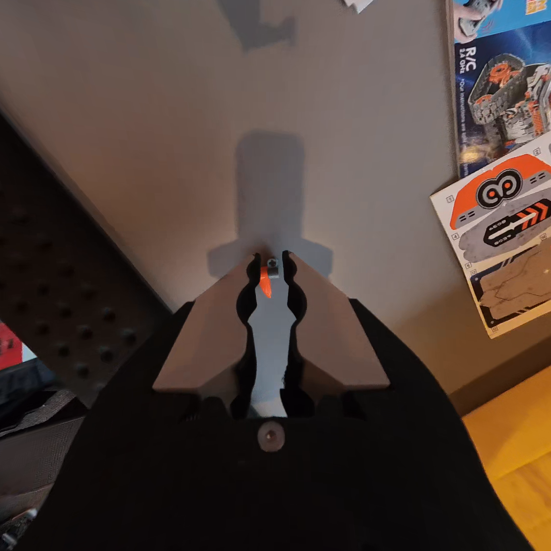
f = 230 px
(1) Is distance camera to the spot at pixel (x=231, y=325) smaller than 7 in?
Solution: yep
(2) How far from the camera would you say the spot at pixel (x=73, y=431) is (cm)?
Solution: Approximately 31.5 cm.
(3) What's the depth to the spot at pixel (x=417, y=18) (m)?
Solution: Somewhere near 0.153 m.
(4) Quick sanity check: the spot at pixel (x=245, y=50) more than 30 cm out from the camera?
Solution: nope
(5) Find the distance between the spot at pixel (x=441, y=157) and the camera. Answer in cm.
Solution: Approximately 16.9 cm.
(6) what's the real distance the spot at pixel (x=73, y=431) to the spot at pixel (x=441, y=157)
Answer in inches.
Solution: Approximately 20.4 in.
